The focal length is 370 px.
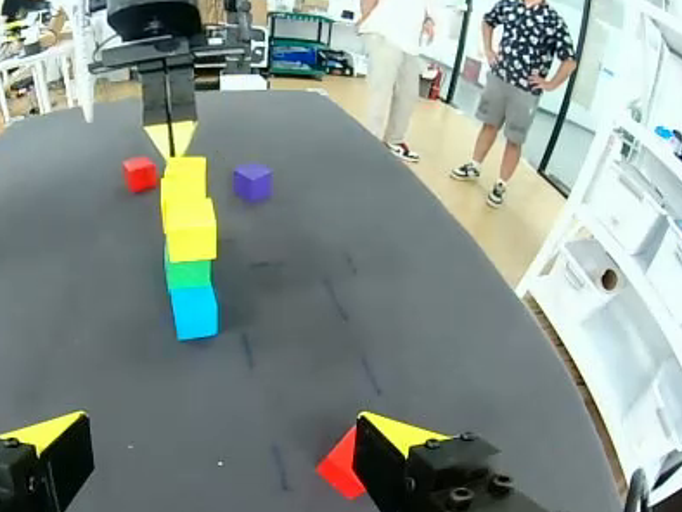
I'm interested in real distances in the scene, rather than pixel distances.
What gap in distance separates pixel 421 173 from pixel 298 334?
2.17 meters

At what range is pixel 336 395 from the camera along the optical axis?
0.24 metres

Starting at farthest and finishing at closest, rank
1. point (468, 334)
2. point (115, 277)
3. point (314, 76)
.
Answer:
1. point (314, 76)
2. point (468, 334)
3. point (115, 277)

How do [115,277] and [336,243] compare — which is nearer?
[115,277]

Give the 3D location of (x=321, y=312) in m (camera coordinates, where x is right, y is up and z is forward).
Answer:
(-0.015, -0.044, 0.289)

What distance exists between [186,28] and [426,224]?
318mm

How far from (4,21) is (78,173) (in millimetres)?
2190

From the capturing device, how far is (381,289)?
0.32 metres

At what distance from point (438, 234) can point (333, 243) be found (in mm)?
132

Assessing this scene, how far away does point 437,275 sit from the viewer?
356 millimetres

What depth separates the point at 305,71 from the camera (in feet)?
11.80

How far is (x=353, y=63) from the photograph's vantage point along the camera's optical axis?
399.4 centimetres

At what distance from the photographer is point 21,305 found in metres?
0.22

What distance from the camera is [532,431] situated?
0.804ft

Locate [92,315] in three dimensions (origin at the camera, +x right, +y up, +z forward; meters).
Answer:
(-0.191, -0.045, 0.234)

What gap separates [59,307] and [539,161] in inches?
144.61

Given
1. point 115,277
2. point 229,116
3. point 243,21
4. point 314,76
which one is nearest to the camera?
point 115,277

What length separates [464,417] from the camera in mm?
244

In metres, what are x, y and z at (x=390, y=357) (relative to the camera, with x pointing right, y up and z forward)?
(0.040, -0.075, 0.272)

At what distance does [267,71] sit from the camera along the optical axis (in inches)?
133.63

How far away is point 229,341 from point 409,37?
188.8 cm

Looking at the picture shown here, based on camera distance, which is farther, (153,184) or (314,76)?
(314,76)

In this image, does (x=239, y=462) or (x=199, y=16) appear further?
(x=199, y=16)
